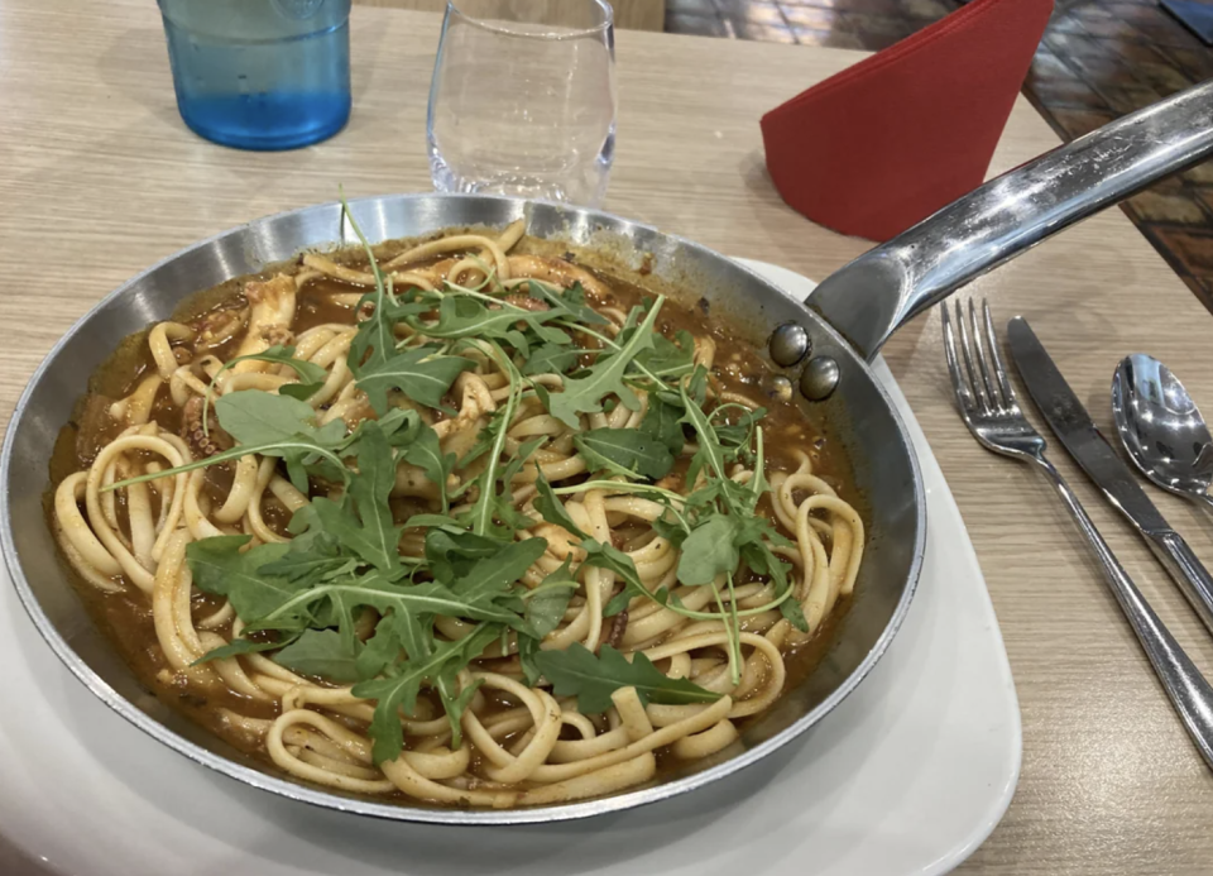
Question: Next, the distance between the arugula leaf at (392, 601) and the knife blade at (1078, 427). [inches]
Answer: 9.6

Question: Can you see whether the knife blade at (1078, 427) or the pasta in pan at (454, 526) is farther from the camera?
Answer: knife blade

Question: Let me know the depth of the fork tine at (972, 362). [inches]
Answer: 16.7

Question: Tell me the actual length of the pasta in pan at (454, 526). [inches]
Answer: 8.3

